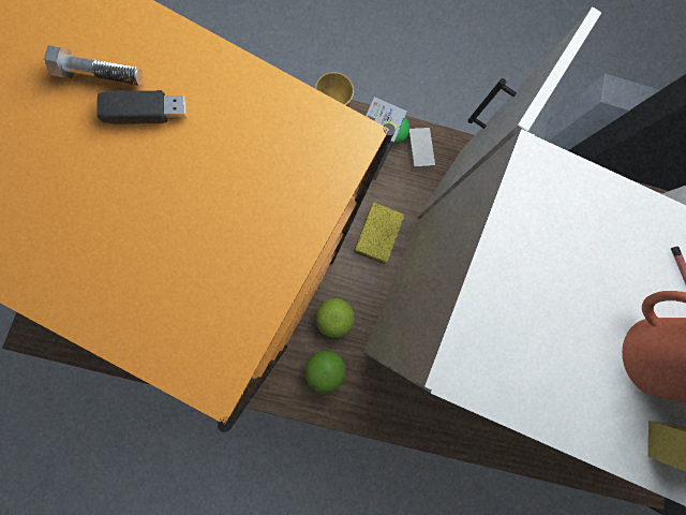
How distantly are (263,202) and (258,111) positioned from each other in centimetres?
5.9

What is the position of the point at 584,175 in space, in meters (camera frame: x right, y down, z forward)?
(0.282, -0.096, 0.449)

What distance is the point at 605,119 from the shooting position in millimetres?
1433

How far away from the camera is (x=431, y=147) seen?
86.8 cm

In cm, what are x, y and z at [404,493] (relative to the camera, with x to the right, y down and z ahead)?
(22.6, 86.1, 140.9)

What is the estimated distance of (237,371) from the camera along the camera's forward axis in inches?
8.51

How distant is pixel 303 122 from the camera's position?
0.797ft

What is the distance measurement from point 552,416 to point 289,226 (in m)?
0.354

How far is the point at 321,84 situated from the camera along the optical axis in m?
0.822

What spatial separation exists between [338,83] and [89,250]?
0.736 meters

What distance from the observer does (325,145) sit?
24.2 cm

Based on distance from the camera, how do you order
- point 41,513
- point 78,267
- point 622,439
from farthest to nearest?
point 41,513 > point 622,439 > point 78,267

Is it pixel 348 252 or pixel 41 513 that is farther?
pixel 41 513

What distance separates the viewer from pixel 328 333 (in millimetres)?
756

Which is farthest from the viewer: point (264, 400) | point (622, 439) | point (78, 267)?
point (264, 400)

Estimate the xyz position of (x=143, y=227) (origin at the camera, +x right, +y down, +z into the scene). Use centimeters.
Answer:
(-11.6, -1.7, 22.4)

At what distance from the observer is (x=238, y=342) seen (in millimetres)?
219

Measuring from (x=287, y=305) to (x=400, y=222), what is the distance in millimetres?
642

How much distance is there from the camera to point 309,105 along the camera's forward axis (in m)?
0.245

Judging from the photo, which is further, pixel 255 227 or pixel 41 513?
pixel 41 513

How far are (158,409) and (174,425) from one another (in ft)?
0.267

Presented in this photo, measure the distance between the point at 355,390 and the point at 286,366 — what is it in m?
0.151

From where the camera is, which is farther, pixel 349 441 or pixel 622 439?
pixel 349 441
